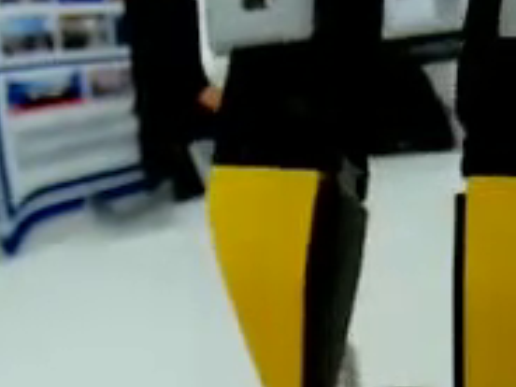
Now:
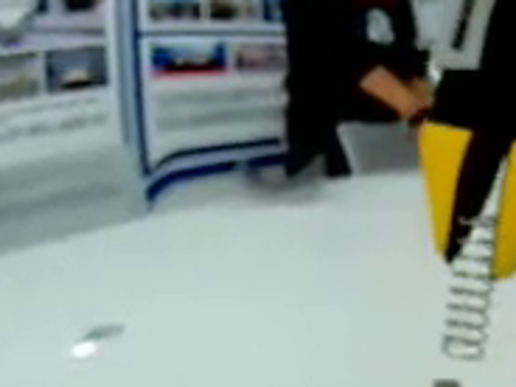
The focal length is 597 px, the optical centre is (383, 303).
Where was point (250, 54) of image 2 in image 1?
[105, 81]
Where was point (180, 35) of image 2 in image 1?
[34, 68]
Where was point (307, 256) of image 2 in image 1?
[144, 289]
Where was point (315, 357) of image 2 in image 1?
out of view
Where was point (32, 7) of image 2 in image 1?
out of view
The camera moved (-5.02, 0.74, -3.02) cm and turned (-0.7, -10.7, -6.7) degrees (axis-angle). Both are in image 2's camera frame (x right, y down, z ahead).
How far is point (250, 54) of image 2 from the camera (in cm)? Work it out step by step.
Match in image 1: (105, 81)
Lens distortion: too large to triangulate
Estimated depth ~ 242.6 cm
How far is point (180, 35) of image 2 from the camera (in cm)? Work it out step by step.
Match in image 1: (34, 68)
Lens distortion: too large to triangulate
Estimated depth ~ 215.8 cm
